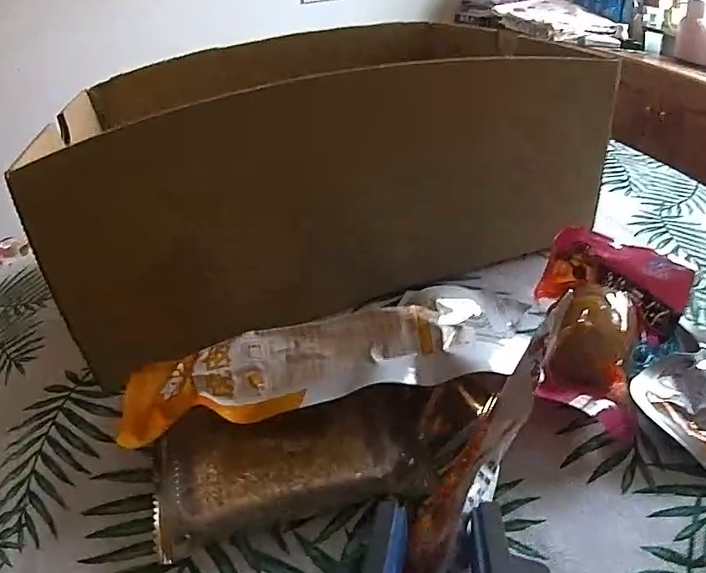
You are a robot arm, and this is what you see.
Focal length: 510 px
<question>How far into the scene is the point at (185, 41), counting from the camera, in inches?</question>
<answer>The camera is 69.3 in from the point at (185, 41).</answer>
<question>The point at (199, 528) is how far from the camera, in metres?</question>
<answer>Its depth is about 0.154 m.</answer>
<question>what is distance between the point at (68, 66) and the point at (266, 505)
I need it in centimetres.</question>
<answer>Looks like 203.0 cm.</answer>
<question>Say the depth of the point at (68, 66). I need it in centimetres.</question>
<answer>Roughly 160.2 cm from the viewpoint.</answer>
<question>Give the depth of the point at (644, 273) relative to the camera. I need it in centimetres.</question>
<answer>The camera is 21.1 cm from the point at (644, 273).</answer>
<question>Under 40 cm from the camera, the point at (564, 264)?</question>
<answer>yes</answer>
